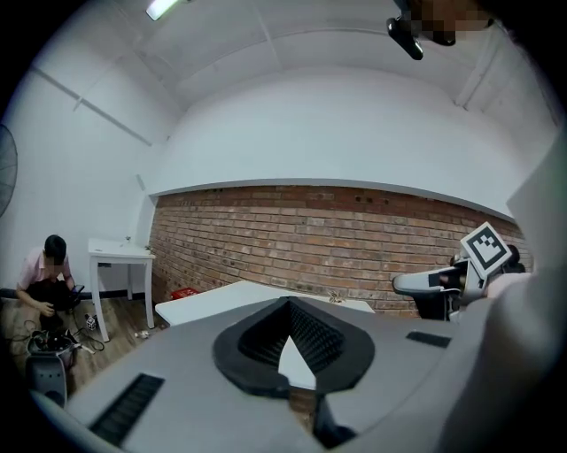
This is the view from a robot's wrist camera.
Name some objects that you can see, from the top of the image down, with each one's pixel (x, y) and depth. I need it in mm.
red plastic basket: [186, 292]; 875 mm
small white table: [239, 302]; 549 mm

